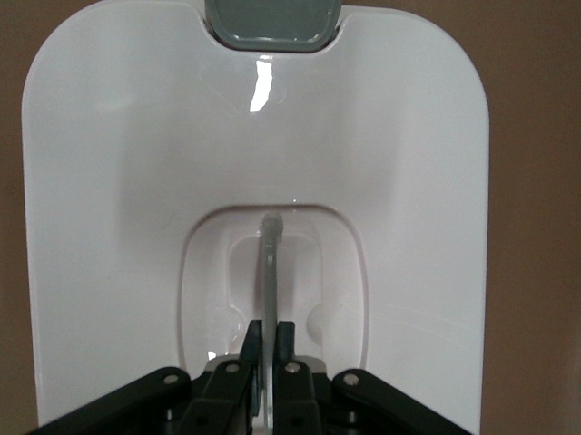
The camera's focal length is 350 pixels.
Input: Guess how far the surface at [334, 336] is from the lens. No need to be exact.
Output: I'd say 0.18m.
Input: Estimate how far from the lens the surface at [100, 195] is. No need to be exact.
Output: Around 0.17m.
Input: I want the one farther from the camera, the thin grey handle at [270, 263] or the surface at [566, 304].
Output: The surface at [566, 304] is more distant.
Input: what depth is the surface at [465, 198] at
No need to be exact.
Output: Looks like 0.18m.
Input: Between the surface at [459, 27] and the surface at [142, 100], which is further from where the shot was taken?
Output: That's the surface at [459, 27].
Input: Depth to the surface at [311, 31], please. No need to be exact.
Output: Depth: 0.16m.
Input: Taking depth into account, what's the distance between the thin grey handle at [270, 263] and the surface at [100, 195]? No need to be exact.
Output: Roughly 0.09m in a straight line.
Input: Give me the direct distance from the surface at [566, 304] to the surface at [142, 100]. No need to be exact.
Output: It's about 0.51m.
